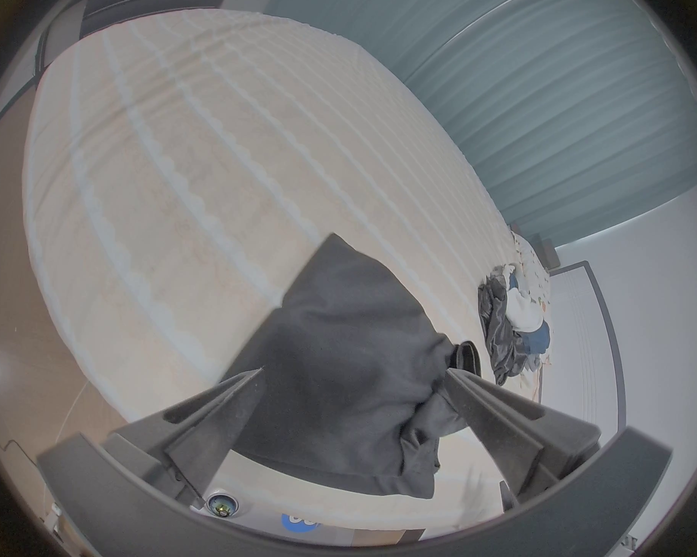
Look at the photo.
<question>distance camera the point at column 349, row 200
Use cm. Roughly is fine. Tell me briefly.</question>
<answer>Estimated at 25 cm.</answer>
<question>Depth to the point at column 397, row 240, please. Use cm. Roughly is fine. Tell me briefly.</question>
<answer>Roughly 28 cm from the viewpoint.</answer>
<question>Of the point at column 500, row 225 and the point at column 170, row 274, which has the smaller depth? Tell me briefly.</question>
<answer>The point at column 170, row 274 is closer.</answer>
